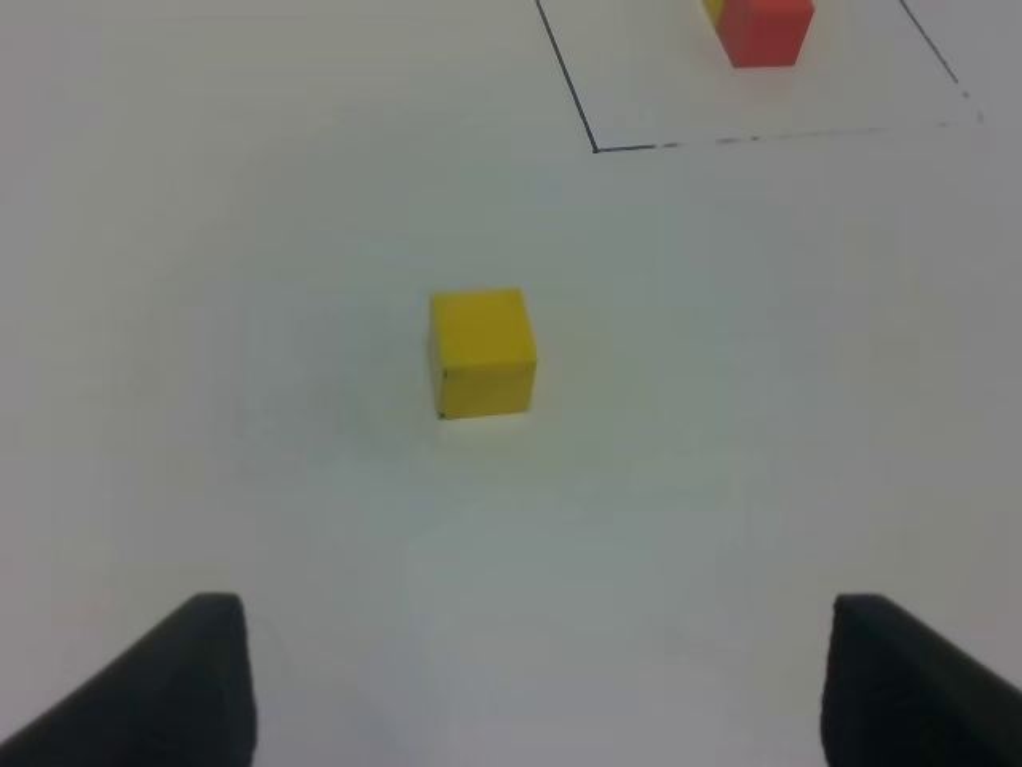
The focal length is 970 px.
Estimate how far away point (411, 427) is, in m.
0.422
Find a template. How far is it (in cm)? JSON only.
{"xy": [671, 99], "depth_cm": 56.3}
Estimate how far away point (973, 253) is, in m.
0.504
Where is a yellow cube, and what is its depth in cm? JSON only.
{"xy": [479, 350], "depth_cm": 40.1}
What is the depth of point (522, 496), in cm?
40.5
